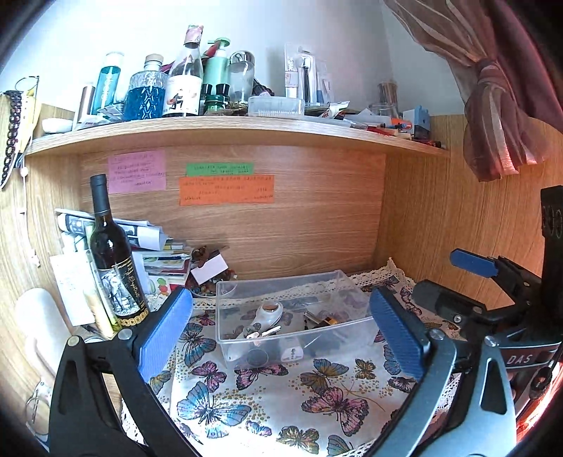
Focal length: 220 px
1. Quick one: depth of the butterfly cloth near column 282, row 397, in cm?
22.5 cm.
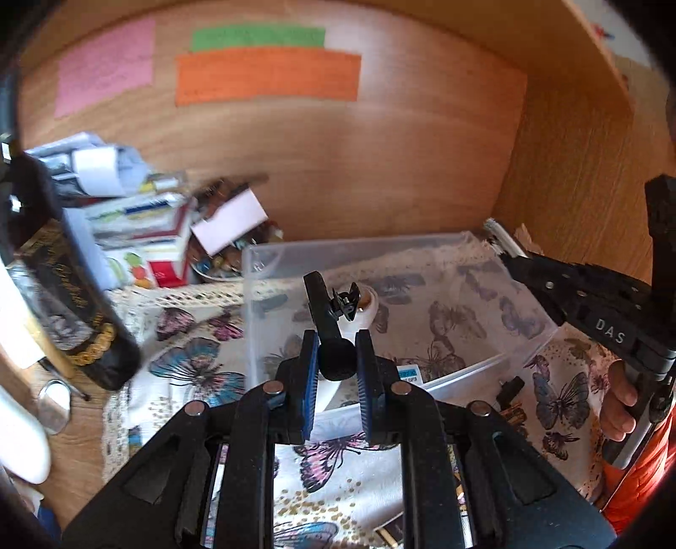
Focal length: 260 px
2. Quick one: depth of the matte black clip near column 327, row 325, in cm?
12.8 cm.
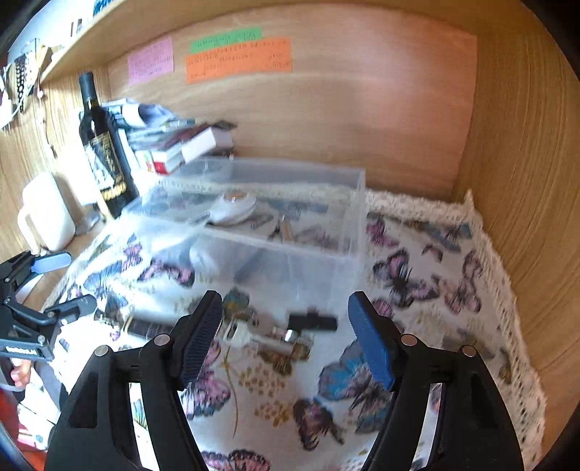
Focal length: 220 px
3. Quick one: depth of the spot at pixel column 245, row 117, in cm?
36.2 cm.
